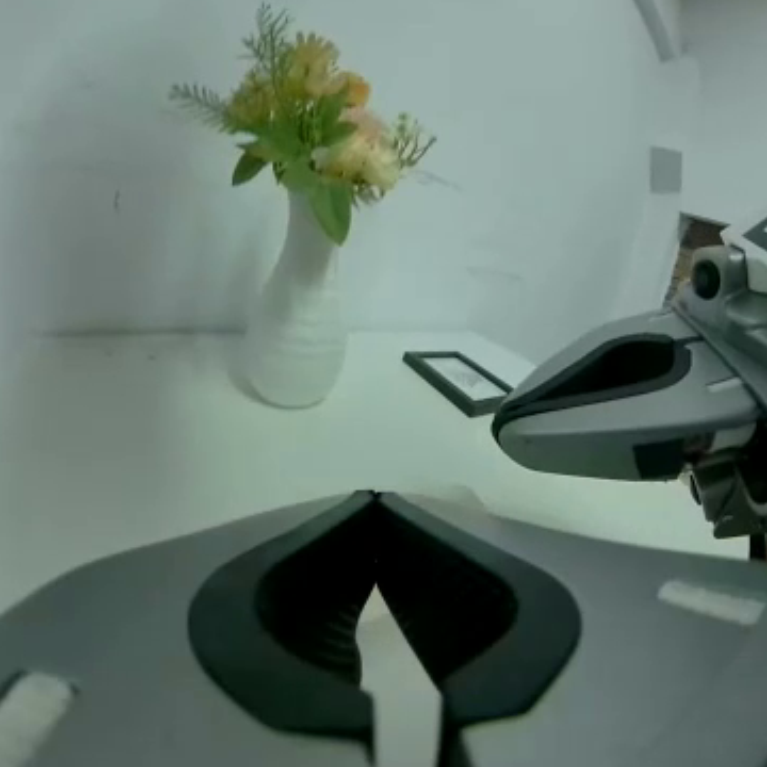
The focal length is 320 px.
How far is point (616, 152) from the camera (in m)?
0.88
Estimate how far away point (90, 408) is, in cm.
22.6
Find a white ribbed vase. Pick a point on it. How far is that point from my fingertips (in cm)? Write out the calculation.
Where the fingertips would meet: at (390, 492), depth ≈ 11.0 cm
White ribbed vase: at (295, 339), depth ≈ 26.8 cm
Forward = object depth − fingertip depth = 26.8 − 11.0 = 15.8 cm
Right of the fingertips ≈ -7.0 cm
Down from the fingertips ≈ -5.8 cm
Distance = √(forward² + right² + down²) = √(15.8² + (-7.0)² + (-5.8)²) = 18.2 cm
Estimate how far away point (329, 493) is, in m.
0.22
